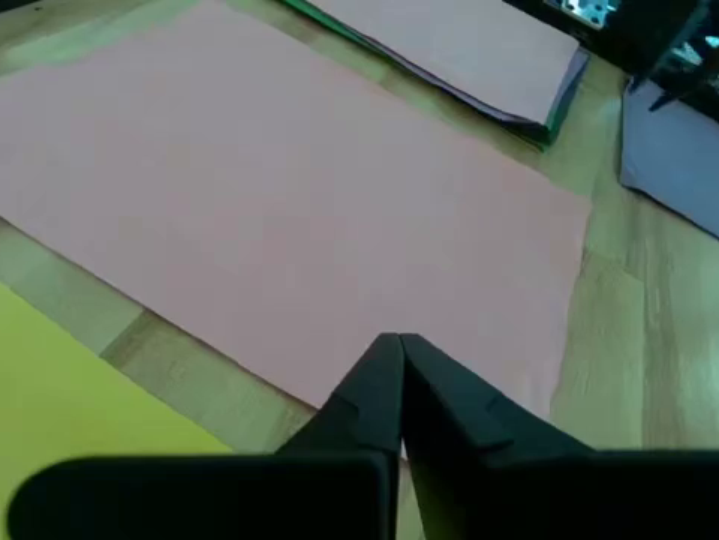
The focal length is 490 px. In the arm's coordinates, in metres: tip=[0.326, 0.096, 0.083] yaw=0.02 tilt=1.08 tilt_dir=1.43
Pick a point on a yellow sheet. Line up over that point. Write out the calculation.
Yellow sheet: pixel (3, 402)
Going straight down, the gripper lands at: (319, 481)
Gap right in the image ≈ -0.106 m
Gap up in the image ≈ 0.013 m
Image right, in the arm's axes = (cos(yaw), sin(yaw)) = (cos(0.02), sin(0.02)) = (1.000, 0.020)
Image up, in the arm's axes = (-sin(yaw), cos(yaw)) = (-0.020, 1.000)
Move = gap right · image right + gap up · image up = -0.106 · (1.000, 0.020) + 0.013 · (-0.020, 1.000) = (-0.106, 0.011) m
Goal = tip + move = (0.326, 0.096) + (-0.106, 0.011) = (0.220, 0.107) m
Distance to move = √((-0.106)² + 0.011²) = 0.107 m
Lined up before the move (within 0.02 m)? 0.107 ≥ 0.02, so no
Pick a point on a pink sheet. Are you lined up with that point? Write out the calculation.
Pink sheet: pixel (279, 207)
Going straight down, the gripper lands at: (319, 481)
Gap right in the image ≈ -0.029 m
Gap up in the image ≈ 0.128 m
Image right, in the arm's axes = (cos(yaw), sin(yaw)) = (cos(0.02), sin(0.02)) = (1.000, 0.020)
Image up, in the arm's axes = (-sin(yaw), cos(yaw)) = (-0.020, 1.000)
Move = gap right · image right + gap up · image up = -0.029 · (1.000, 0.020) + 0.128 · (-0.020, 1.000) = (-0.032, 0.127) m
Goal = tip + move = (0.326, 0.096) + (-0.032, 0.127) = (0.294, 0.223) m
Distance to move = √((-0.032)² + 0.127²) = 0.131 m
Lined up (within 0.02 m)? 0.131 ≥ 0.02, so no
